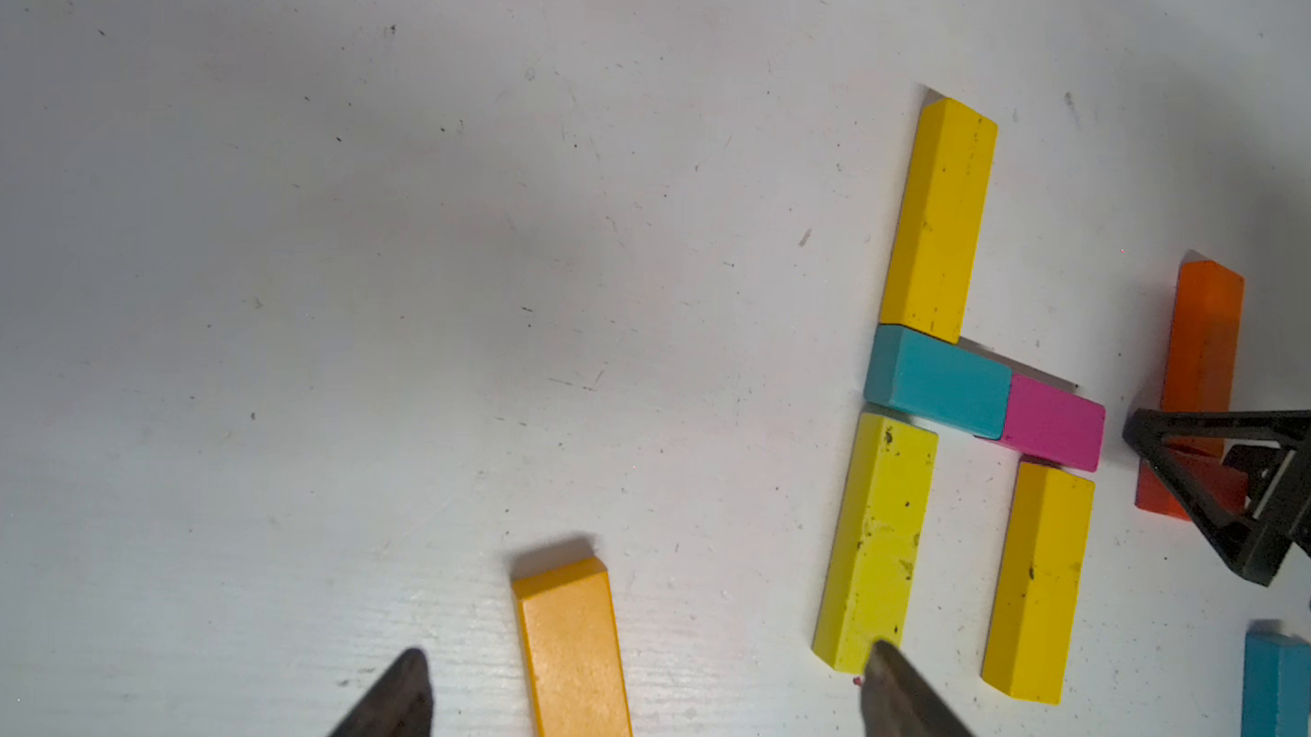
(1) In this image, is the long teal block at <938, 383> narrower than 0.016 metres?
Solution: Nope.
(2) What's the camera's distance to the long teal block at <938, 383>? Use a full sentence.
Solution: From the lens, the long teal block at <938, 383> is about 0.237 metres away.
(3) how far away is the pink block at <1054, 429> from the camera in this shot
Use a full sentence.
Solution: The photo places the pink block at <1054, 429> at a depth of 0.259 metres.
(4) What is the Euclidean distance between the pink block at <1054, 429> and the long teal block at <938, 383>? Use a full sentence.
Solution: The real-world distance between the pink block at <1054, 429> and the long teal block at <938, 383> is approximately 0.067 metres.
